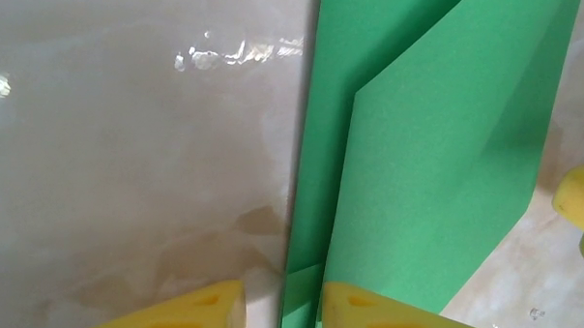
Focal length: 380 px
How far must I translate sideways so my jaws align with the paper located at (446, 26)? right 1.6in
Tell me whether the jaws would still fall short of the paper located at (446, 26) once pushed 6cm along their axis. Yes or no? no
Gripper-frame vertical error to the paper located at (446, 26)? up 2.4in
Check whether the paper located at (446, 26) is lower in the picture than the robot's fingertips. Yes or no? no
